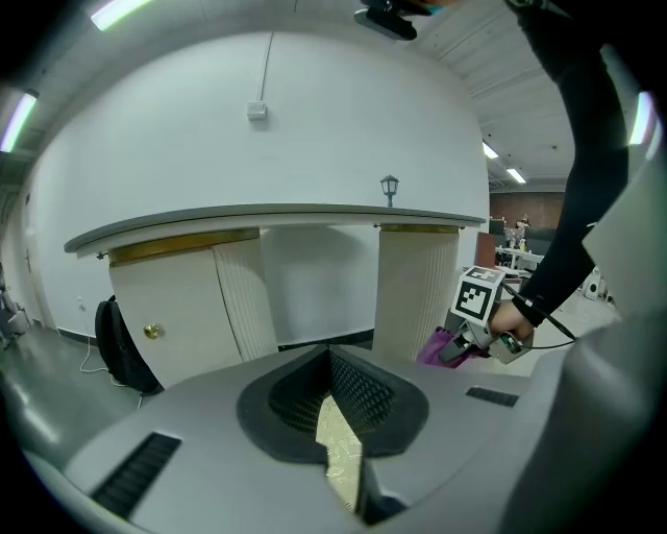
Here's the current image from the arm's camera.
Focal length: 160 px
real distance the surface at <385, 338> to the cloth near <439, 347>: 13.1 inches
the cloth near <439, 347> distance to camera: 10.4 inches
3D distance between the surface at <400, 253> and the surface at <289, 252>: 19.7 inches
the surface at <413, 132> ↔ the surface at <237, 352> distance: 53.0 inches
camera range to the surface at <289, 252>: 29.1 inches
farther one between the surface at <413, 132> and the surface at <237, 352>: The surface at <413, 132>
